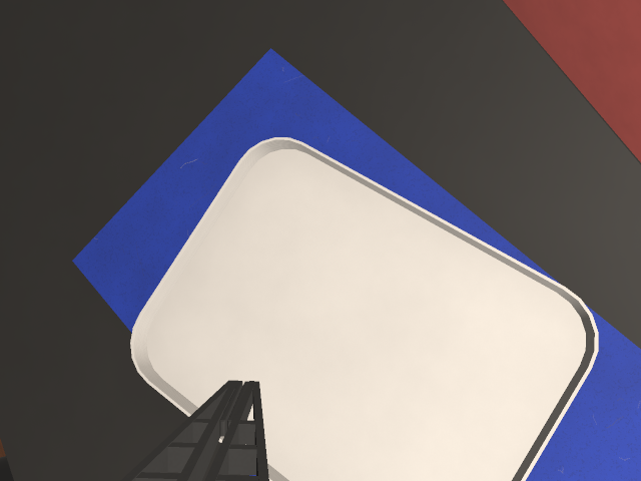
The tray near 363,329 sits 37 centimetres from the camera.
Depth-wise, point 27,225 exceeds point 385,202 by 7 centimetres.
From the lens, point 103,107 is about 46 centimetres away.
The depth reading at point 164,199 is 43 centimetres.
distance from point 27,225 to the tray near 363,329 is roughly 32 centimetres
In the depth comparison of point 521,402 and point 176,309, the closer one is point 521,402.
